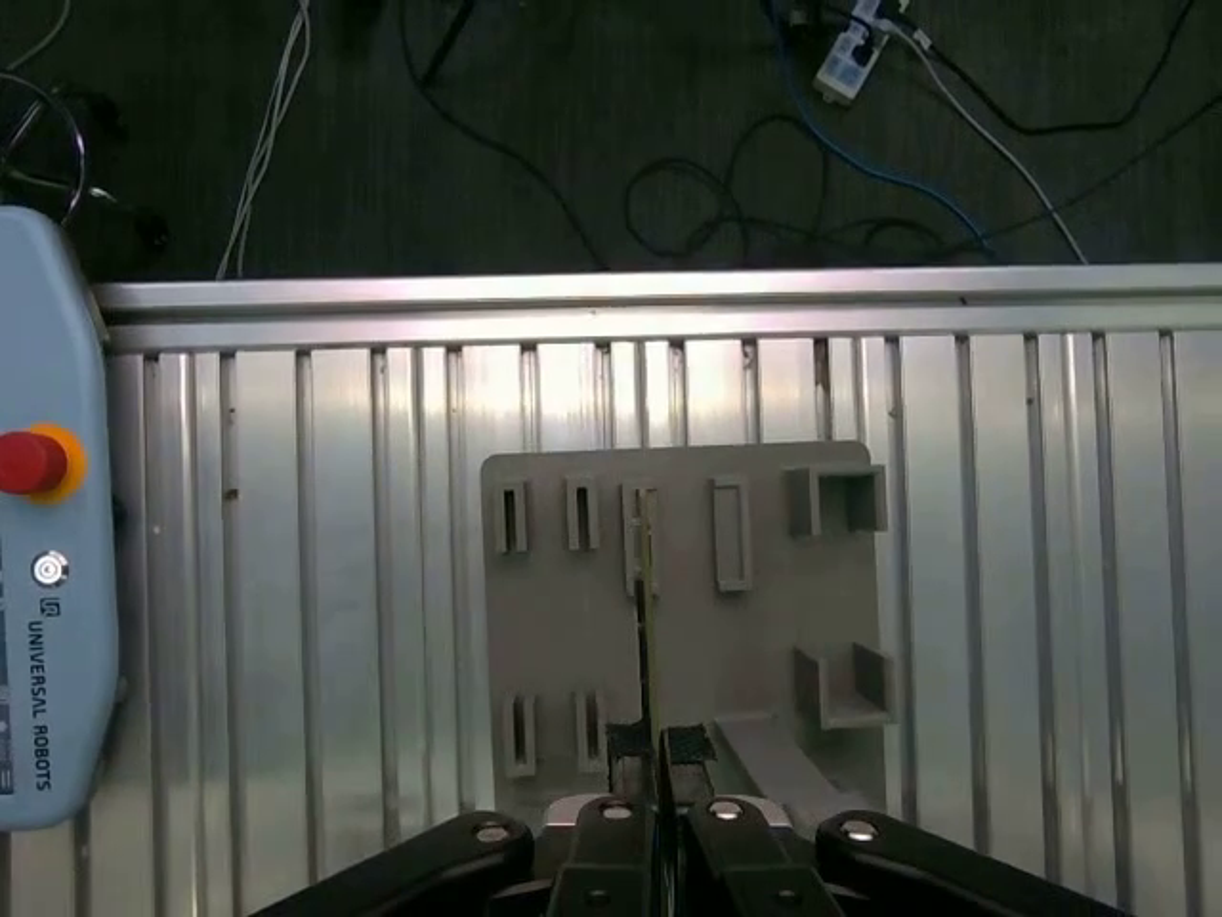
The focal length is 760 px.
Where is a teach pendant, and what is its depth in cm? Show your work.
Position in the image: (48, 633)
Edge pixels: (59, 234), (59, 822)
Apparent size = 822 - 234 = 588 px
Real size: about 28.1 cm
Depth = focal length * real size / apparent size = 760 * 28.1 / 588 = 36.3 cm
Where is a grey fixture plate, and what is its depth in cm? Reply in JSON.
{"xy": [575, 633], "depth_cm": 39.3}
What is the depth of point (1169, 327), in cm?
42.0
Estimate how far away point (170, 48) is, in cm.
124.1
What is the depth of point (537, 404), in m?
0.408
